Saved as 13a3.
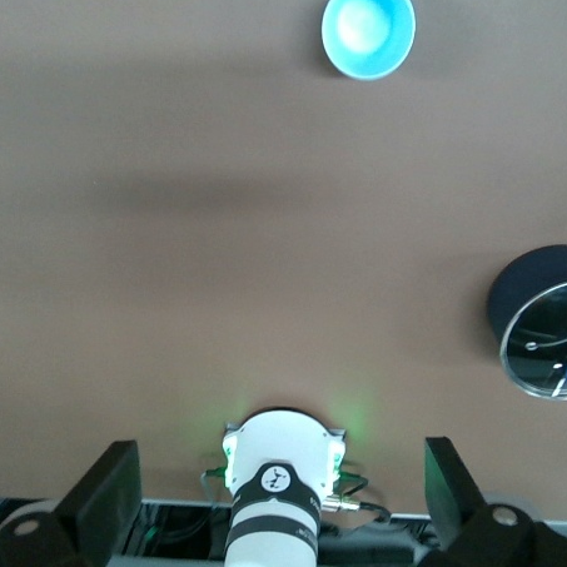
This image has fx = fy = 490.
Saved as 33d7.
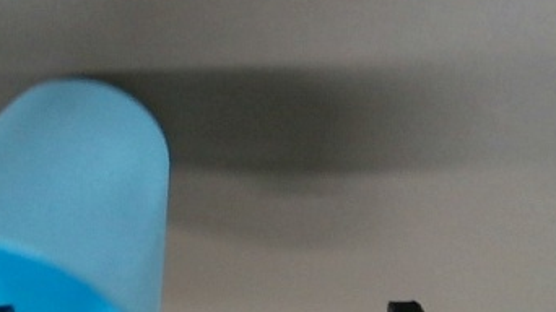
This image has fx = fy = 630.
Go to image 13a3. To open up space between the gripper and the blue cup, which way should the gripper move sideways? left
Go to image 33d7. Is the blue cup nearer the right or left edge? left
